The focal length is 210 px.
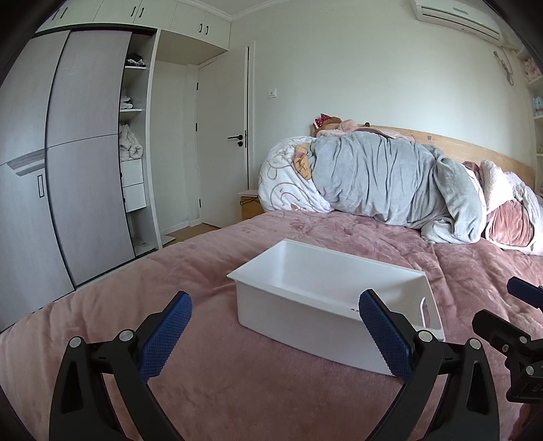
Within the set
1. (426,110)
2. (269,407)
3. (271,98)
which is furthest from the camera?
(271,98)

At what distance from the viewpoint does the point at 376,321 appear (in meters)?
0.087

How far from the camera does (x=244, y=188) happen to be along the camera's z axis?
1992 mm

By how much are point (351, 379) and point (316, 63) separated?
74.54 inches

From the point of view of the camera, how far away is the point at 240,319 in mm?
306

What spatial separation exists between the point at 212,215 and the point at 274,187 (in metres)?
1.635

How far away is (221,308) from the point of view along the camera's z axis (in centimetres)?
33.7

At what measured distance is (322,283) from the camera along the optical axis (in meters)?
0.394

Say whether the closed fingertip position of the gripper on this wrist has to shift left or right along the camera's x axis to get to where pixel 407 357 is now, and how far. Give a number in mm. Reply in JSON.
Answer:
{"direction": "right", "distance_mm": 50}

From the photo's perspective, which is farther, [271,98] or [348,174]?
[271,98]

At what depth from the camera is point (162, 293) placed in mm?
337

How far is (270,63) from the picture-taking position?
143.0 cm

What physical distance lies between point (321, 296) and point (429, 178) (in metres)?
0.721

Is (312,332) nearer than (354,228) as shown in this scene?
Yes

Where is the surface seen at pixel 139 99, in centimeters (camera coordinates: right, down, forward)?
(-109.4, -110.3, 116.7)

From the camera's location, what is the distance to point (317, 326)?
0.770 ft

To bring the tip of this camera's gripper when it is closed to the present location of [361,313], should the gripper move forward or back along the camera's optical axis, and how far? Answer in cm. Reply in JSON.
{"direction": "back", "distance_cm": 2.4}

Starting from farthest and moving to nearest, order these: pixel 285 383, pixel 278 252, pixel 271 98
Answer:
pixel 271 98, pixel 278 252, pixel 285 383

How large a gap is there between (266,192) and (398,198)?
0.591m

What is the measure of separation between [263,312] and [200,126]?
2.403 metres

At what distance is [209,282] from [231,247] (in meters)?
0.149

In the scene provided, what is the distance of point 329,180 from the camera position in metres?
0.849

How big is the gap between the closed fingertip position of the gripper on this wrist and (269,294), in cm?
12.7

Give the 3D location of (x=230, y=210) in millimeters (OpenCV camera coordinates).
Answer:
(-459, -253, 2197)

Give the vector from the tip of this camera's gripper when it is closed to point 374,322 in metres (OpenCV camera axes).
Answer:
(0.050, 0.009, -0.041)

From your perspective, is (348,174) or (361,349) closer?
(361,349)

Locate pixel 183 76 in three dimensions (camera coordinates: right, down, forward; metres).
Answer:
(-1.080, -1.878, 1.780)
